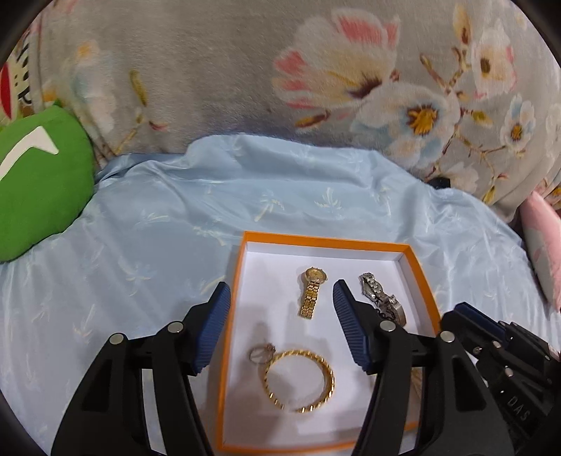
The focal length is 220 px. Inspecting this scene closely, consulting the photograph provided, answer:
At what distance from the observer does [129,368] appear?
0.163 feet

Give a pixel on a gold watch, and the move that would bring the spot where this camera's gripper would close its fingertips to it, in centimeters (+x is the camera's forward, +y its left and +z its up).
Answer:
(312, 291), offset (7.5, -3.2, -2.8)

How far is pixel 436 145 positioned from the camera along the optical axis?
32.3 cm

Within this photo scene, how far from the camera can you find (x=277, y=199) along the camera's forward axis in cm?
29.6

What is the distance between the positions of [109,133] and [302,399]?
1.596ft

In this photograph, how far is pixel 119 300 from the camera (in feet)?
0.55

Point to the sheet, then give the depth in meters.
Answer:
[157, 218], 0.257 meters

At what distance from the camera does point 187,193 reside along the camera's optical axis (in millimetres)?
281

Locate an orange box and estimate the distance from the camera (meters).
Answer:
(234,315), 0.174 meters

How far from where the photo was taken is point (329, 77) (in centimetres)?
25.0

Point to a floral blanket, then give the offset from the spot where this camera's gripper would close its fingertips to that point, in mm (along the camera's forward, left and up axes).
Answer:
[245, 70], offset (113, 50, 258)

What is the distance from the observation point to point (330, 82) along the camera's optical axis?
256 millimetres

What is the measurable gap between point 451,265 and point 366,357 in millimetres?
298

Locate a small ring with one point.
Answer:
[259,353]

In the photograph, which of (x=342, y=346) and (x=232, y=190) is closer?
(x=342, y=346)

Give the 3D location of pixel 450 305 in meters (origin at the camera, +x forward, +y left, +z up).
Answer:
(0.201, -0.219, -0.100)

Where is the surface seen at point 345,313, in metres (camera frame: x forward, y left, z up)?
(0.095, -0.032, -0.041)

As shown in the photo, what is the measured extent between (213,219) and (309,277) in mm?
143

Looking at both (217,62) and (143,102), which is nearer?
(217,62)

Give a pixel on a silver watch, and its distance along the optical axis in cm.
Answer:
[377,291], 21.2 cm

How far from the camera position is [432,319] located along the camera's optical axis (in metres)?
0.17

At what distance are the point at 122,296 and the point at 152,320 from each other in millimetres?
46

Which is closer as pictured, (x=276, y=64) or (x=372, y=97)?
(x=276, y=64)
